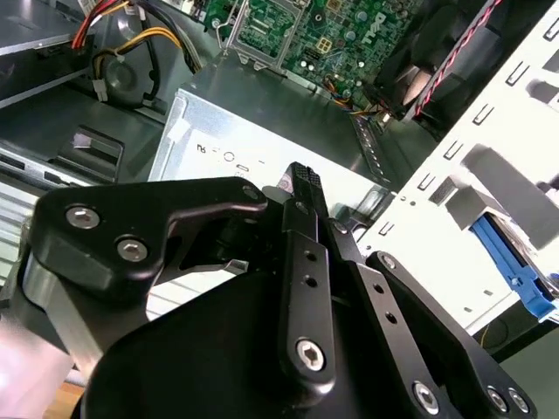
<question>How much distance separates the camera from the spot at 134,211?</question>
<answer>Close to 3.2 inches.</answer>
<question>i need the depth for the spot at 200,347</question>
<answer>Roughly 2.5 inches from the viewpoint.</answer>
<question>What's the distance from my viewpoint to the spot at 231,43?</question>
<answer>Roughly 11.0 inches.</answer>
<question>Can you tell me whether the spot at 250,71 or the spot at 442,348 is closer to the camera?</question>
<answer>The spot at 442,348 is nearer the lens.</answer>
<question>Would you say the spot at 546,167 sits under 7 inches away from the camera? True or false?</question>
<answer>False.</answer>
